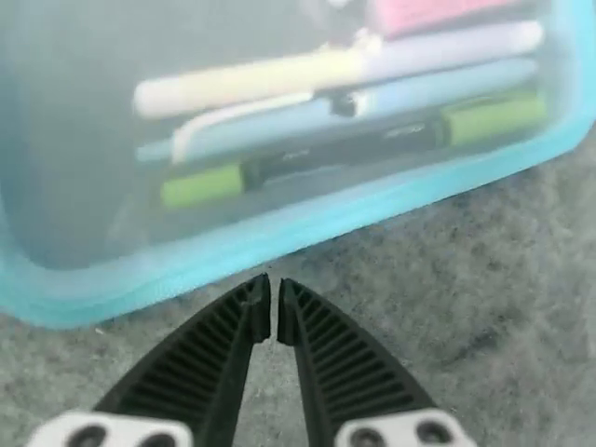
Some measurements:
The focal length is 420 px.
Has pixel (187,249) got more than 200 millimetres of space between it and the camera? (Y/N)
N
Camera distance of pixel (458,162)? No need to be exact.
roughly 168 millimetres
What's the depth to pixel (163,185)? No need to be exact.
roughly 144 millimetres
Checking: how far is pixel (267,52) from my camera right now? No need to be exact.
roughly 154 millimetres
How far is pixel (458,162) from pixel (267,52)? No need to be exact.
roughly 85 millimetres
